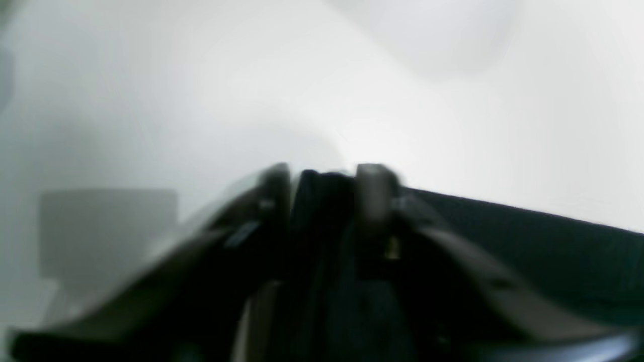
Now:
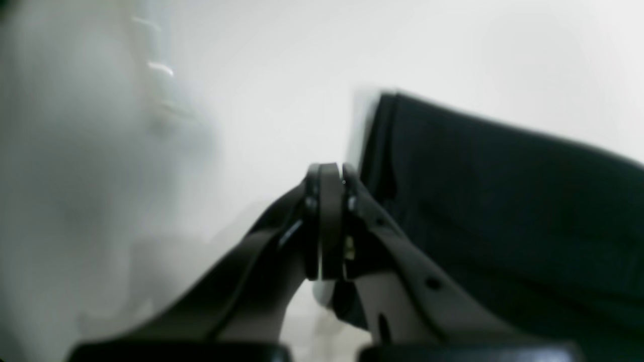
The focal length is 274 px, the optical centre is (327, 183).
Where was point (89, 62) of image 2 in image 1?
out of view
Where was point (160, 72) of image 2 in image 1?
out of view
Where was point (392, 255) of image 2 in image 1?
on the gripper
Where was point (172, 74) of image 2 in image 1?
out of view
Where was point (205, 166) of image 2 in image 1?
out of view
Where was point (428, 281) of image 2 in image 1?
on the gripper
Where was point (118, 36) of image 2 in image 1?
out of view
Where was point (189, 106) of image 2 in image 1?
out of view
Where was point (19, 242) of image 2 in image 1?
out of view
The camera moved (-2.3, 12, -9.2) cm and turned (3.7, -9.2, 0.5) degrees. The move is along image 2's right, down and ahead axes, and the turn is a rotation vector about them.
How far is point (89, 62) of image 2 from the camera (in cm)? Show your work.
Match in image 1: out of view, so can't triangulate
Estimated depth ≈ 19.9 cm
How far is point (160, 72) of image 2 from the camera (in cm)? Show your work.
Match in image 1: out of view, so can't triangulate
Estimated depth ≈ 20.1 cm
